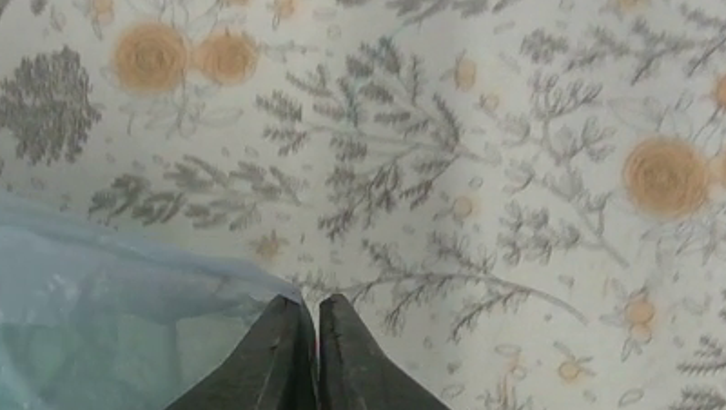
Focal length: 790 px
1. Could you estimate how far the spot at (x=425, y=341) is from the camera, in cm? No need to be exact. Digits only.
37
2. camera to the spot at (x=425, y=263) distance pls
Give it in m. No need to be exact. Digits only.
0.38
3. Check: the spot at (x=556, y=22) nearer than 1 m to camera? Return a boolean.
True
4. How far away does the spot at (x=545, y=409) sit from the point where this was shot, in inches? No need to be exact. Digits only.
14
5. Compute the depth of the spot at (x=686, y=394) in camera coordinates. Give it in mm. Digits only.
360
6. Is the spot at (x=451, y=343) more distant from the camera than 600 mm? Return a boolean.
False
